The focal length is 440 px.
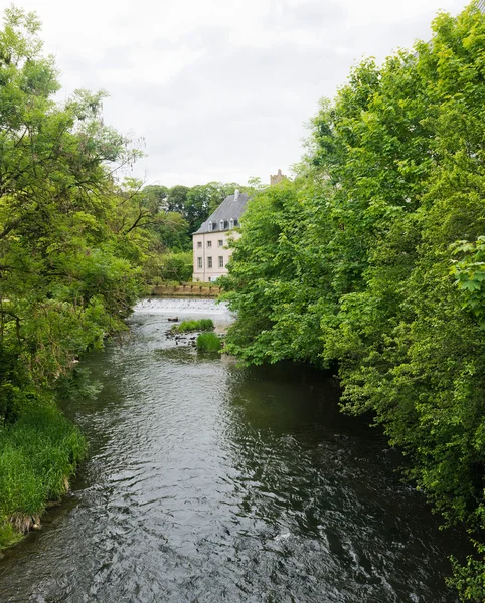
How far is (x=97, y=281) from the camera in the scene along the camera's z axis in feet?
31.2

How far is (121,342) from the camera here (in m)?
11.8

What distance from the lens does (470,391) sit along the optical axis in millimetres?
5227

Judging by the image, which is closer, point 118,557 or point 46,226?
point 118,557

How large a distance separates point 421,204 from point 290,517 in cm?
670

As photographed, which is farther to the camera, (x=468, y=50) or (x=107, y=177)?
(x=107, y=177)

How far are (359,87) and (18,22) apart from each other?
30.3 ft

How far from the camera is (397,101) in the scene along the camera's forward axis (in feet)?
35.8

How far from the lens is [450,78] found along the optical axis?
893 cm

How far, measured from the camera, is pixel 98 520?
802 cm

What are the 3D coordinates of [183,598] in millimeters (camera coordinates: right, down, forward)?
(-833, 4206, 6199)

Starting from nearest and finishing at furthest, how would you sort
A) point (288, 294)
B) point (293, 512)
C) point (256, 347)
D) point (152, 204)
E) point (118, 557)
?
point (118, 557) < point (293, 512) < point (288, 294) < point (256, 347) < point (152, 204)

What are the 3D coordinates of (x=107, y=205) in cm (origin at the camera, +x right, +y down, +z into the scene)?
(-374, -266, 1211)

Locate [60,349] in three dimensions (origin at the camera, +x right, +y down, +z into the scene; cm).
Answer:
(-371, 98, 895)

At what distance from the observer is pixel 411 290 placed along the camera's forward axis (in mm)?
6902

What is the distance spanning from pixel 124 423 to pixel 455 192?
35.4 feet

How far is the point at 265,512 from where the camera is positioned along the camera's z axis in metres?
8.39

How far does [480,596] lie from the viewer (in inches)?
216

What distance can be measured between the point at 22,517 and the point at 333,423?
875cm

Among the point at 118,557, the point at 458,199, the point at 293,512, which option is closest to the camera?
the point at 458,199

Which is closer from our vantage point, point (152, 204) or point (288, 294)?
point (288, 294)

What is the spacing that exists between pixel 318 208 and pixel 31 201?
757cm

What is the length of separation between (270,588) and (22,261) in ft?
23.0
